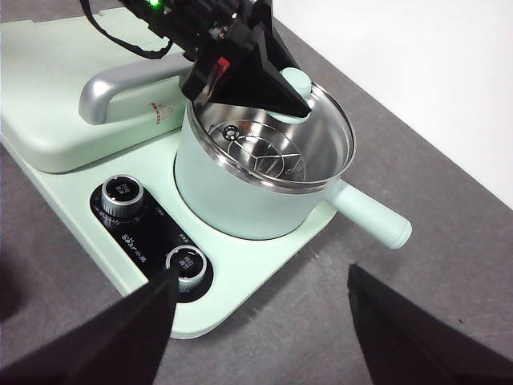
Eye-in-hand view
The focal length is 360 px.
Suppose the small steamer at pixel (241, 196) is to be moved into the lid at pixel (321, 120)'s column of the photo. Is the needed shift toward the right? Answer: yes
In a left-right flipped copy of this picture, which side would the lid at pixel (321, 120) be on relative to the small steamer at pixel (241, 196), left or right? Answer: left
